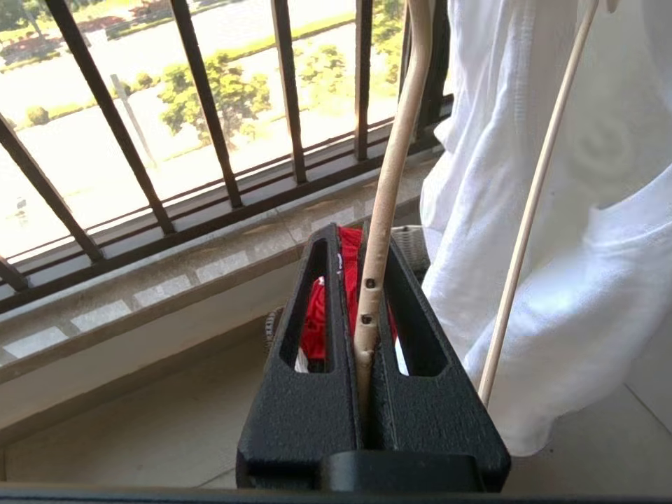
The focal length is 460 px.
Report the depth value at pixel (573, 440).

roughly 88.9 cm

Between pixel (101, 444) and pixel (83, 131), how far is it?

roughly 63.4 cm

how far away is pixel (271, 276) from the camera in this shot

roughly 86.3 cm

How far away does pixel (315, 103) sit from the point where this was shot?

roughly 75.8 cm

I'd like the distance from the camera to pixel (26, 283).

roughly 70.4 cm

